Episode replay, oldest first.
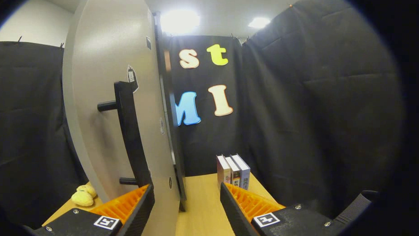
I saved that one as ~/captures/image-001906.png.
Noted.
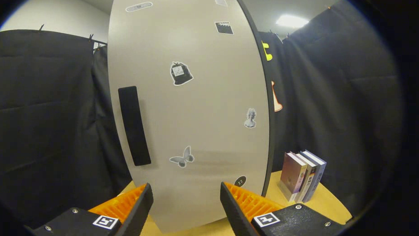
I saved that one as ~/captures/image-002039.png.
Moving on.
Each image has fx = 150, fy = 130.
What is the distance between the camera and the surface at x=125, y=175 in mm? 871mm
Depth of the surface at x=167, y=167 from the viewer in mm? 231mm
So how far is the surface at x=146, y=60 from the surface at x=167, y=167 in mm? 205mm
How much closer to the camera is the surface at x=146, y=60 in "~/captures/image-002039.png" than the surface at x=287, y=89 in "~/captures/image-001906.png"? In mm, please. 663mm
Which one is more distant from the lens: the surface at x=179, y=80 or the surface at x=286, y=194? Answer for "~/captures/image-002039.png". The surface at x=286, y=194
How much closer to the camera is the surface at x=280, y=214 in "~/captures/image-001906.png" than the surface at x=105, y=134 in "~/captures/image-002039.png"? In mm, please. 783mm
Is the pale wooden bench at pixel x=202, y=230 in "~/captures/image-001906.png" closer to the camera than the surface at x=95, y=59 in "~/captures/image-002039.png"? Yep
